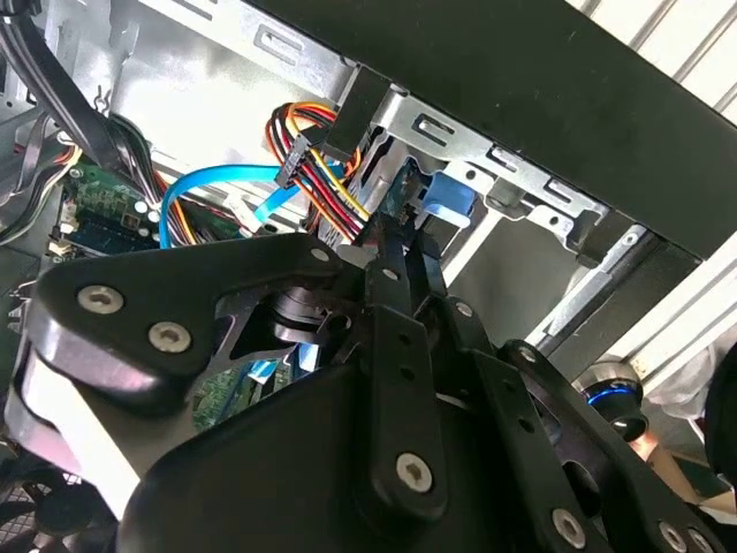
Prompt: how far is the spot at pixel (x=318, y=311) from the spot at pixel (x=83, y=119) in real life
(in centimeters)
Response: 12.8 centimeters

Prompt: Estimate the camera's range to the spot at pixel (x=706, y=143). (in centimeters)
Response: 12.8 centimeters

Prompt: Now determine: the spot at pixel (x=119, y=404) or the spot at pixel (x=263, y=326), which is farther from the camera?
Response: The spot at pixel (x=263, y=326)

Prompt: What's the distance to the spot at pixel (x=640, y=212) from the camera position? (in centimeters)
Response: 13.9 centimeters

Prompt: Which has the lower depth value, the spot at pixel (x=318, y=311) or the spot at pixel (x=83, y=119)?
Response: The spot at pixel (x=318, y=311)

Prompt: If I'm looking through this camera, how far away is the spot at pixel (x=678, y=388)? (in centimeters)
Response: 70.9 centimeters

